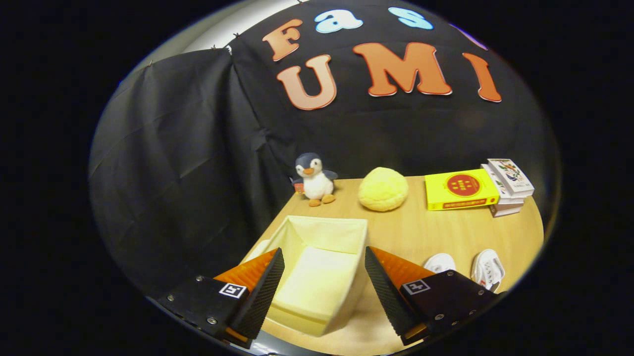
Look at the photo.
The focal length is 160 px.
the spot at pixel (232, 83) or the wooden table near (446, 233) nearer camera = wooden table near (446, 233)
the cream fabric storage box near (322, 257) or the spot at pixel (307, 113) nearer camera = cream fabric storage box near (322, 257)
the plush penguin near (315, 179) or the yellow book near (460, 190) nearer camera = yellow book
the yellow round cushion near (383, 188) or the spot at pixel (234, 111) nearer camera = yellow round cushion near (383, 188)
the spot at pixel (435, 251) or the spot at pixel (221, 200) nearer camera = spot at pixel (435, 251)
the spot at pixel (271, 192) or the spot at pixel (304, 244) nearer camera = spot at pixel (304, 244)
